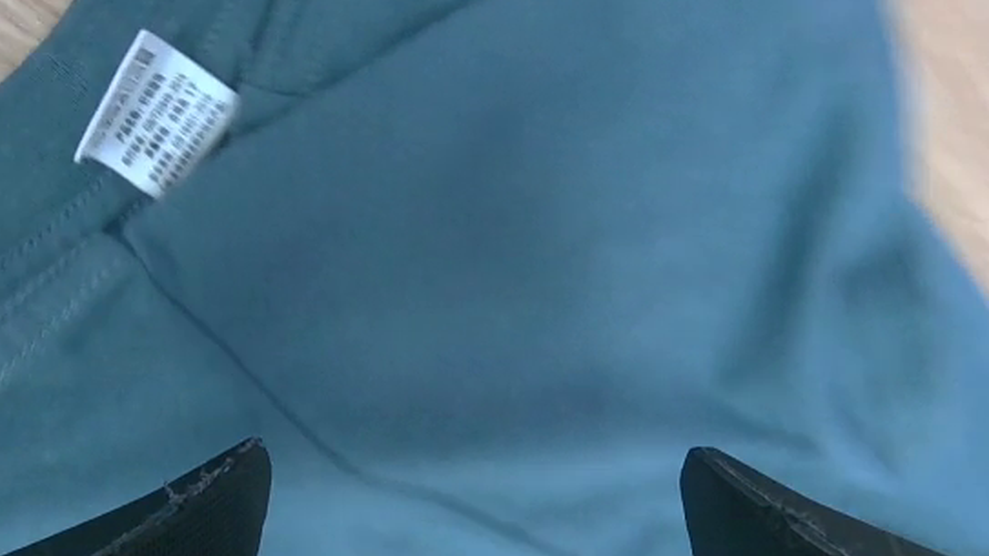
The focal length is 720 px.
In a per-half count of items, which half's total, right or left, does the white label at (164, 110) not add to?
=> right
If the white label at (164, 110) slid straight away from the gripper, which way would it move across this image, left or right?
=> left
